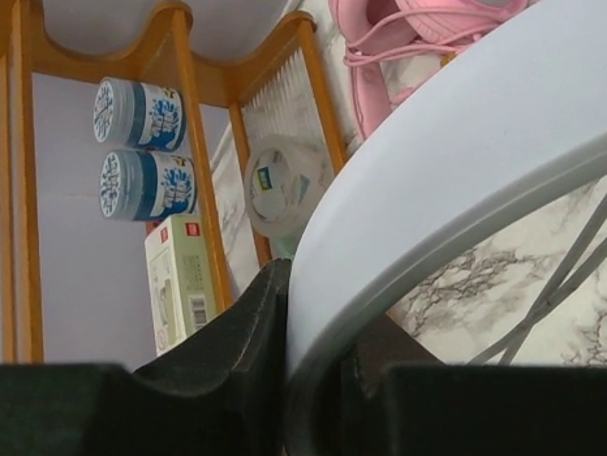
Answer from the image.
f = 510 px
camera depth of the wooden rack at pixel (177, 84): 53.8 centimetres
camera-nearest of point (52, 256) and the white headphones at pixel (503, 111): the white headphones at pixel (503, 111)
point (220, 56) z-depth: 67.1 centimetres
